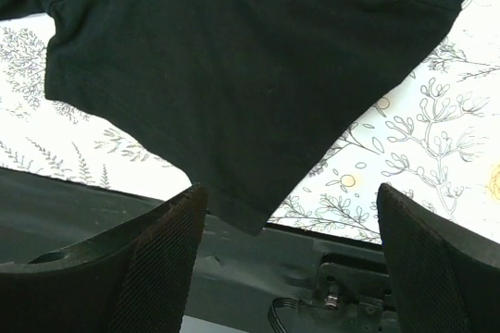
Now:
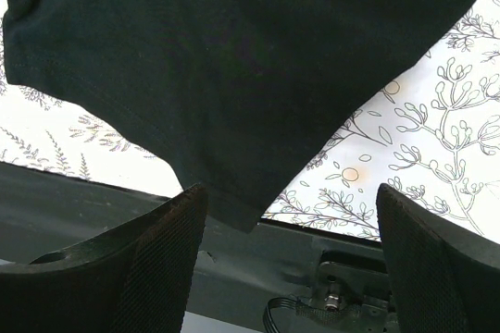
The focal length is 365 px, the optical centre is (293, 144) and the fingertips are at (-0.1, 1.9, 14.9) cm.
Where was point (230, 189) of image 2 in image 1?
[240, 195]
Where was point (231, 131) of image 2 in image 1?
[243, 142]
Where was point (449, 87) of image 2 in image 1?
[431, 103]
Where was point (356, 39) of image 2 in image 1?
[353, 62]
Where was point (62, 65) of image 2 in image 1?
[95, 83]
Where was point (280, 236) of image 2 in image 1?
[283, 240]
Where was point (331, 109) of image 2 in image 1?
[330, 122]
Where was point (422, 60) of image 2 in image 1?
[408, 80]
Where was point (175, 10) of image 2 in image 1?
[198, 37]
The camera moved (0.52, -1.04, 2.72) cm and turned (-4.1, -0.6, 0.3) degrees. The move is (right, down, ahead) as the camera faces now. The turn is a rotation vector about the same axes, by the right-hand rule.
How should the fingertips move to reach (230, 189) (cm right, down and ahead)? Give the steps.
Same point in image 1: (240, 195)
Lens distortion: small
Corrected for the turn = (240, 195) rotated by (4.1, 0.6, -0.3) degrees = (244, 169)
Disparity in y = 169 - 189 = -20 px
Pixels from centre = 169 - 144 = 25 px
Depth = (focal length * move down - pixels from centre * move ahead) / disparity = (365 * (-1.04) - 25 * 2.72) / (-20) = (-379.6 - 68) / (-20) = -447.6 / (-20) = 22.4 cm
Right of the camera = (x - centre x) * depth / focal length = (230 - 293) * 22.4 / 365 = -3.9 cm
Down from the camera = (y - centre y) * depth / focal length = (189 - 144) * 22.4 / 365 = 2.8 cm
Offset = (right, down, depth) - fingertips = (-3.9, 2.8, 22.4) - (-0.1, 1.9, 14.9) = (-3.8, 0.9, 7.5) cm
Between the fingers? no
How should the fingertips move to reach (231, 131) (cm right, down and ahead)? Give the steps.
Same point in image 1: (243, 142)
Lens distortion: small
Corrected for the turn = (243, 142) rotated by (4.1, 0.6, -0.3) degrees = (247, 116)
Disparity in x = 247 - 231 = 16 px
Pixels from centre = 247 - 293 = -46 px
Depth = (focal length * move right - pixels from centre * move ahead) / disparity = (365 * 0.52 - (-46) * 2.72) / 16 = (189.8 - (-125.12)) / 16 = 314.92 / 16 = 19.7 cm
Right of the camera = (x - centre x) * depth / focal length = (231 - 293) * 19.7 / 365 = -3.3 cm
Down from the camera = (y - centre y) * depth / focal length = (131 - 144) * 19.7 / 365 = -0.7 cm
Offset = (right, down, depth) - fingertips = (-3.3, -0.7, 19.7) - (-0.1, 1.9, 14.9) = (-3.2, -2.6, 4.8) cm
Between the fingers? no
